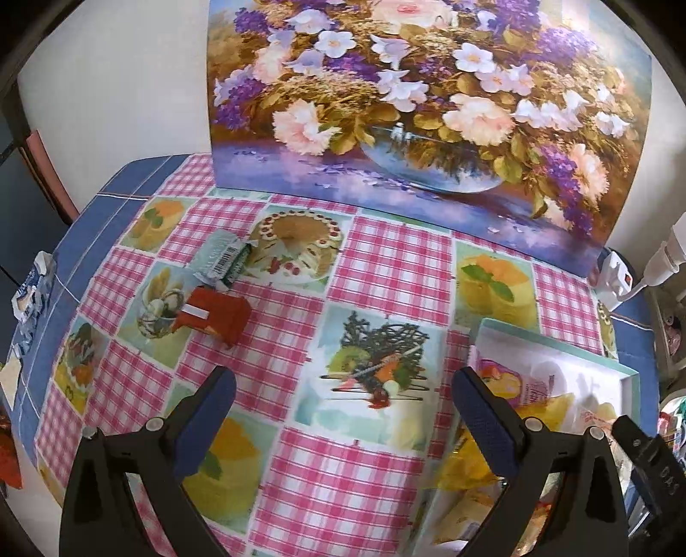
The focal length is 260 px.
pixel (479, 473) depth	12 centimeters.
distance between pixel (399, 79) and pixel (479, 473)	35 centimeters.
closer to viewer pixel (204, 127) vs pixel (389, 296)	Pixel (389, 296).
